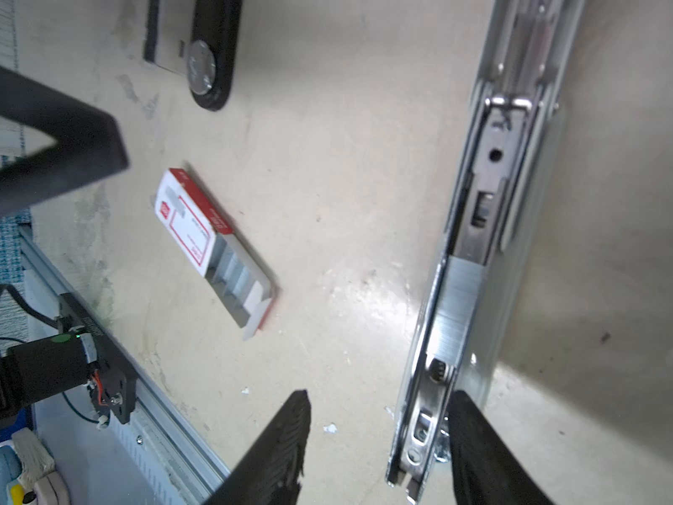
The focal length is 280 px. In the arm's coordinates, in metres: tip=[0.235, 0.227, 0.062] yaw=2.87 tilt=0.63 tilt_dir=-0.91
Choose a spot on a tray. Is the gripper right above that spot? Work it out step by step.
Tray: pixel (242, 288)
Spot straight below the gripper: (425, 353)
Gap right in the picture ≈ -0.121 m
Gap up in the picture ≈ 0.016 m
Picture right, in the arm's axes = (cos(yaw), sin(yaw)) = (cos(2.87), sin(2.87)) = (-0.963, 0.268)
Picture up, in the arm's axes = (-sin(yaw), cos(yaw)) = (-0.268, -0.963)
Move = gap right · picture right + gap up · picture up = -0.121 · (-0.963, 0.268) + 0.016 · (-0.268, -0.963) = (0.112, -0.048) m
Goal = tip + move = (0.235, 0.227) + (0.112, -0.048) = (0.347, 0.179) m
Distance to move = √(0.112² + (-0.048)²) = 0.122 m
Lined up (within 0.02 m)? 0.122 ≥ 0.02, so no
